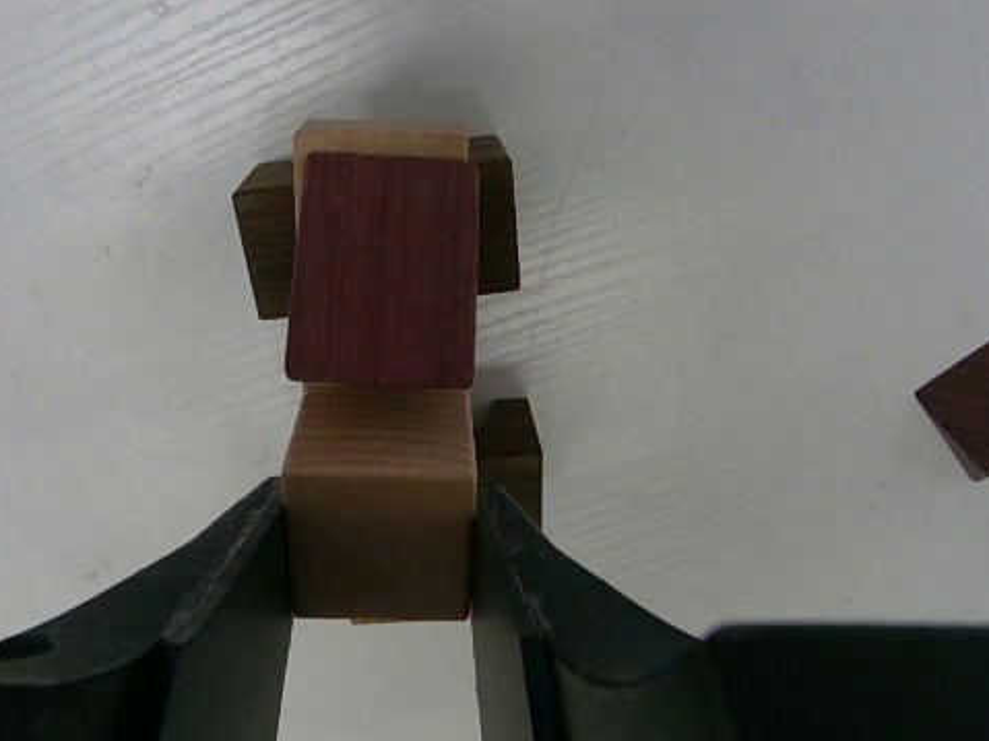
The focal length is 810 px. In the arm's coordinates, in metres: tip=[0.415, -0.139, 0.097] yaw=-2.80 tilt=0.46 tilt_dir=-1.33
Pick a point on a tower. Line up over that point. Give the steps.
Tower: pixel (383, 271)
Where the gripper would land: (385, 498)
Error right in the image ~ 0.001 m
Error up in the image ~ 0.043 m
Image right, in the arm's axes = (cos(yaw), sin(yaw)) = (cos(-2.80), sin(-2.80)) = (-0.942, -0.335)
Image up, in the arm's axes = (-sin(yaw), cos(yaw)) = (0.335, -0.942)
Move = error right * image right + error up * image up = 0.001 * (-0.942, -0.335) + 0.043 * (0.335, -0.942) = (0.013, -0.041) m
Target = tip + move = (0.415, -0.139) + (0.013, -0.041) = (0.428, -0.180) m
Length of the move = sqrt(0.013**2 + (-0.041)**2) = 0.043 m
Already lined up (within 0.02 m)? 0.043 >= 0.02, so no
